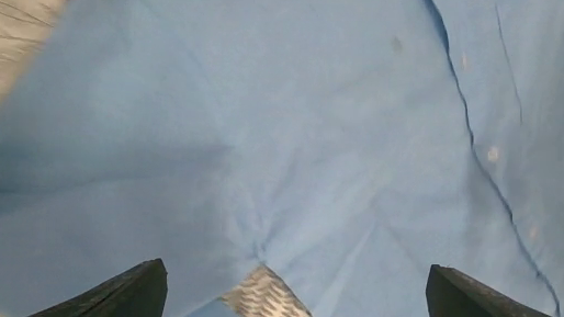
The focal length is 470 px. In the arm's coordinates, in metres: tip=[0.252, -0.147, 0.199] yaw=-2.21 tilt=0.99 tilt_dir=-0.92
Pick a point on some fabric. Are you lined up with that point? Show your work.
Fabric: pixel (340, 117)
Where the gripper would land if it went straight down: (192, 261)
Offset right in the picture ≈ 0.112 m
Offset up in the picture ≈ 0.111 m
Picture right, in the arm's axes = (cos(yaw), sin(yaw)) = (cos(-2.21), sin(-2.21)) = (-0.597, -0.803)
Picture up, in the arm's axes = (-sin(yaw), cos(yaw)) = (0.803, -0.597)
Move = offset right · picture right + offset up · picture up = 0.112 · (-0.597, -0.803) + 0.111 · (0.803, -0.597) = (0.022, -0.156) m
Goal = tip + move = (0.252, -0.147) + (0.022, -0.156) = (0.274, -0.303) m
Distance to move = √(0.022² + (-0.156)²) = 0.158 m
Lined up (within 0.02 m)? 0.158 ≥ 0.02, so no
